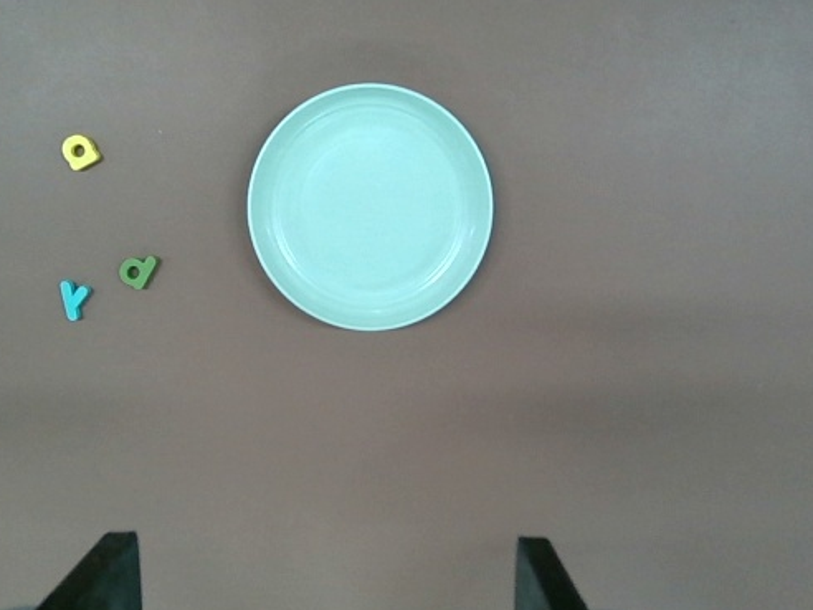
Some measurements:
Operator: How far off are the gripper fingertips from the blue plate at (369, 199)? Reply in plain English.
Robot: The gap is 0.405 m.
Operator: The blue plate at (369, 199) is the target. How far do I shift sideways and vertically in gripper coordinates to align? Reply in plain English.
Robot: The gripper should go 0.009 m to the right and 0.115 m up.
